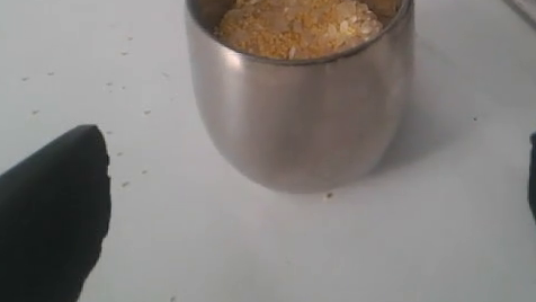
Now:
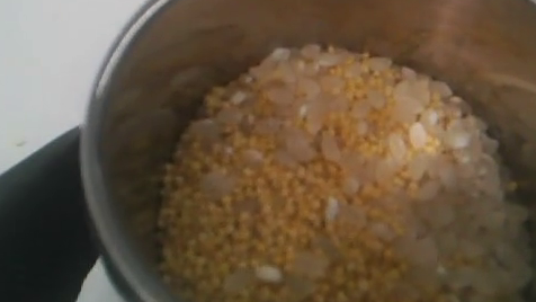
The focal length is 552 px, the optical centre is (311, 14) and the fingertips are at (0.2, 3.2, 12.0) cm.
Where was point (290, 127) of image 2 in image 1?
[278, 16]
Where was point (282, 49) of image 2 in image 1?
out of view
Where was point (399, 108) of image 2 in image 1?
[337, 13]
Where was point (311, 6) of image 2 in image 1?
out of view
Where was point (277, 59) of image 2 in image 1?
out of view
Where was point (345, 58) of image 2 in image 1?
out of view
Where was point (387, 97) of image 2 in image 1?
[332, 8]
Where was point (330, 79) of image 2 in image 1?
out of view
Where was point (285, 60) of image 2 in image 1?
out of view
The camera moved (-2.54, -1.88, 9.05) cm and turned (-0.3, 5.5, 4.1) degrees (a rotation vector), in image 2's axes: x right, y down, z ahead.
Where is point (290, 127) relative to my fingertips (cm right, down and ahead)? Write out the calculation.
Match in image 1: (278, 16)
Lens distortion: small
Without the rotation = (278, 16) rotated by (0.3, -5.5, -4.1) degrees = (225, 17)
Disparity in y = 17 − 127 = -110 px
Pixels from centre = 17 − 14 = 3 px
Depth = (focal length × move down − pixels from centre × move ahead) ÷ disparity = (552 × (-1.88) − 3 × 9.05) ÷ (-110) = (-1037.76 − 27.15) ÷ (-110) = -1064.91 ÷ (-110) = 9.7 cm
Right of the camera = (x − centre x) × depth ÷ focal length = (290 − 311) × 9.7 ÷ 552 = -0.4 cm
Down from the camera = (y − centre y) × depth ÷ focal length = (127 − 14) × 9.7 ÷ 552 = 2.0 cm
Offset = (right, down, depth) − fingertips = (-0.4, 2.0, 9.7) − (0.2, 3.2, 12.0) = (-0.6, -1.2, -2.3) cm
If I closed now, would that point be between the fingertips? no
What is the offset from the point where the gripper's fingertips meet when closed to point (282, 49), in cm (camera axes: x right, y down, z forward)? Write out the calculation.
Match in image 1: out of view, so can't triangulate
Depth by eye ≈ 10.7 cm
Right of the camera = (x − centre x) × depth ÷ focal length = (282 − 311) × 10.7 ÷ 552 = -0.6 cm
Down from the camera = (y − centre y) × depth ÷ focal length = (49 − 14) × 10.7 ÷ 552 = 0.7 cm
Offset = (right, down, depth) − fingertips = (-0.6, 0.7, 10.7) − (0.2, 3.2, 12.0) = (-0.8, -2.5, -1.3) cm
If I closed now, would that point be between the fingertips? no
